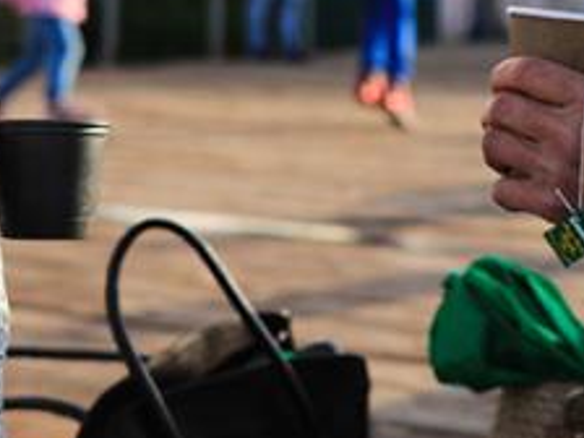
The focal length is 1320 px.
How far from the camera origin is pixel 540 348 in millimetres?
2223

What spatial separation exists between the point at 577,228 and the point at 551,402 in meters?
1.25

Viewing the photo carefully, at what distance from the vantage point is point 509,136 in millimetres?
1075

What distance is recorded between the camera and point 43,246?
4.98 m

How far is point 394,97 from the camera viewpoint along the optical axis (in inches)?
345

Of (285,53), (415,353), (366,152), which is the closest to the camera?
(415,353)

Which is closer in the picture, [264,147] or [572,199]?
[572,199]

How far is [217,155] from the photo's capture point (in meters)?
7.45

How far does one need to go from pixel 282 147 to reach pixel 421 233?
2.69 m

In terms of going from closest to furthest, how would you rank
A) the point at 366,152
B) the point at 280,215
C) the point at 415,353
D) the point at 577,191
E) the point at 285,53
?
the point at 577,191, the point at 415,353, the point at 280,215, the point at 366,152, the point at 285,53

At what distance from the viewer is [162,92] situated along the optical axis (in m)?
11.2

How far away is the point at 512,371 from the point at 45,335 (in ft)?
6.06

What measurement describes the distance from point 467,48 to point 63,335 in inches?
678

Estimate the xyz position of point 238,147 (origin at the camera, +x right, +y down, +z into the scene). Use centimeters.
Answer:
(-30, -42, 778)

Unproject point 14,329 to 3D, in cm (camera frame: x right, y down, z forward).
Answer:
(-75, 30, 385)

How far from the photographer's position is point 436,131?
886 cm

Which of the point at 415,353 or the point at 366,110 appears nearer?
the point at 415,353

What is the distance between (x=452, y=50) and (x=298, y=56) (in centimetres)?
483

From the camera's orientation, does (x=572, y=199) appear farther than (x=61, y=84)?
No

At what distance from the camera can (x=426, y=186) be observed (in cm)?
647

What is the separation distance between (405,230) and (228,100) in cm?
553

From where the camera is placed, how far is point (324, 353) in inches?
95.5

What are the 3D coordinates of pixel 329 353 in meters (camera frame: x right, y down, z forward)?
(0.07, 0.24, 2.43)
